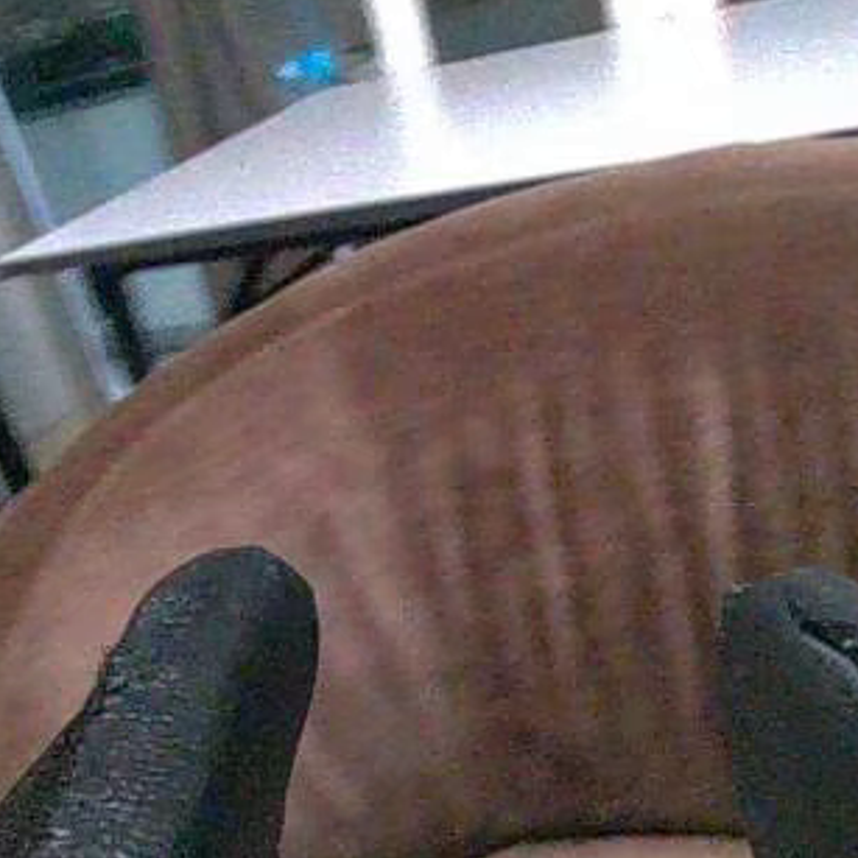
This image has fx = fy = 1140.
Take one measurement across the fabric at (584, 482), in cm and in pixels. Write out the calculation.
Actual span ~ 37.4 cm
Edges: (540, 189), (637, 830)
Span in pixels = sqrt((637 - 540)**2 + (830 - 189)**2) = 648 px
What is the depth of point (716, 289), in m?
0.599
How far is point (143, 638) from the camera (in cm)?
7.8
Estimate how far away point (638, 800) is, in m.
0.644
